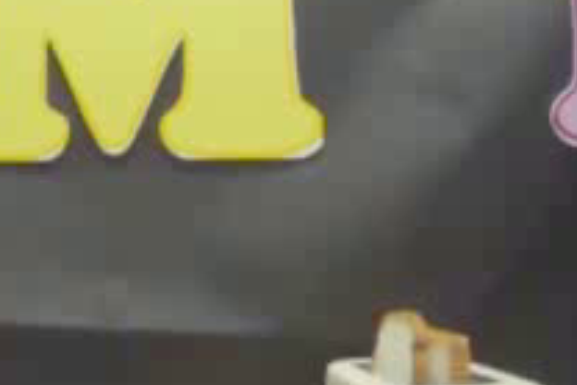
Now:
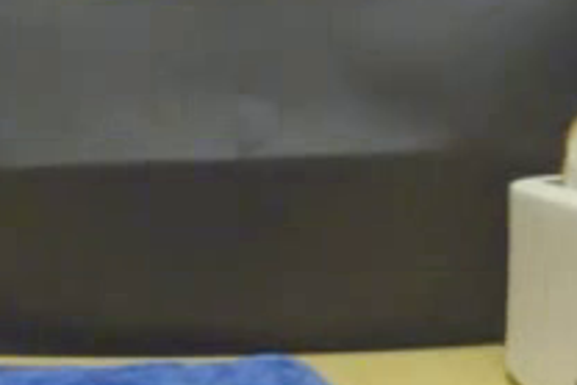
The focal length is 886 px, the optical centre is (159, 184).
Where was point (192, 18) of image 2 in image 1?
[70, 202]
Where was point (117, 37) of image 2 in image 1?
[4, 212]
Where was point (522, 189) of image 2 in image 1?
[336, 371]
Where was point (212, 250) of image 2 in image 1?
out of view
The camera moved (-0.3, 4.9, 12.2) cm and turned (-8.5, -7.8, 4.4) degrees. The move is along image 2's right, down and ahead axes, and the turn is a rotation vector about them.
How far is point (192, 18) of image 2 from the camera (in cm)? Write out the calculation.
Match in image 1: (70, 202)
Lens distortion: too large to triangulate
Depth ≈ 72.7 cm
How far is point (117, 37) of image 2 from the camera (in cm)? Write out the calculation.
Match in image 1: (4, 212)
Lens distortion: too large to triangulate
Depth ≈ 74.2 cm
